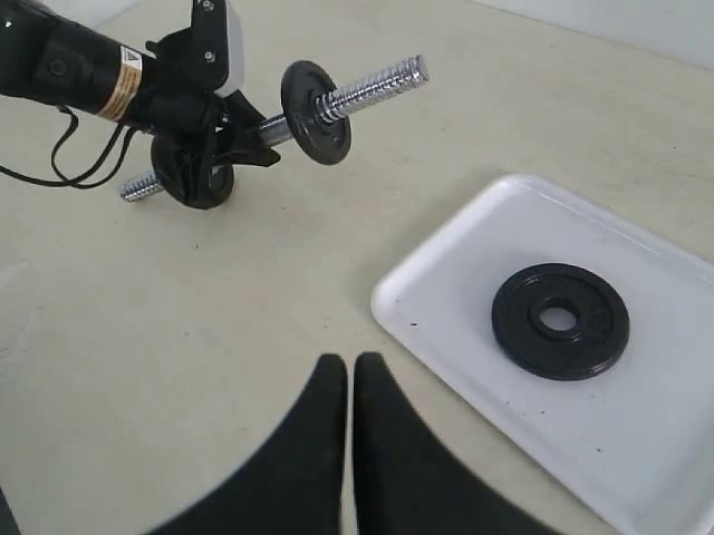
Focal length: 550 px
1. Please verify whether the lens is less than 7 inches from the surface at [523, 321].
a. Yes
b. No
b
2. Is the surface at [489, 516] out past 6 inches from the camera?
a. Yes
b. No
b
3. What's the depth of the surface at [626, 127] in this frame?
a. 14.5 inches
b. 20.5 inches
b
